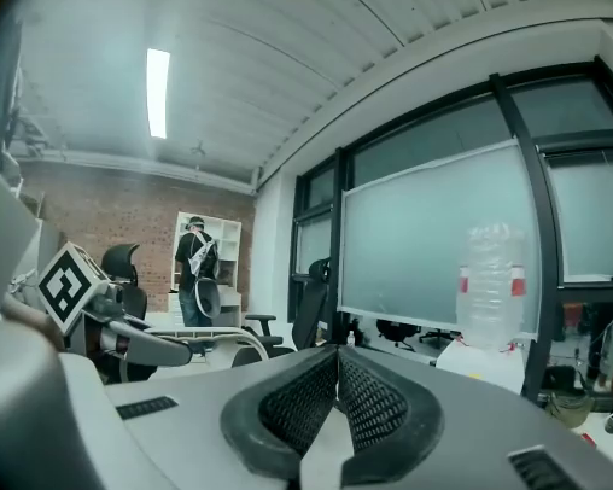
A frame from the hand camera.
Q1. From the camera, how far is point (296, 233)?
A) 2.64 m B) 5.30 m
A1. A

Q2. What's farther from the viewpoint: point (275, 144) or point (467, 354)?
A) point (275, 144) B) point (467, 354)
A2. A

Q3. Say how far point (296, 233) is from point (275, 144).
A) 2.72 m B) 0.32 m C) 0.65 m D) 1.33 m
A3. D

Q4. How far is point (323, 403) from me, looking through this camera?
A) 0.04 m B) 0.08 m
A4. B

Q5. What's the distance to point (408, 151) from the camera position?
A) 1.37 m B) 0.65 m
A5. A

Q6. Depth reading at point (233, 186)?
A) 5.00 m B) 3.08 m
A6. B

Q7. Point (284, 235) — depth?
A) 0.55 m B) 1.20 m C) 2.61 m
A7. C

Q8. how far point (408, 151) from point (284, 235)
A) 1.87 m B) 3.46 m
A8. A

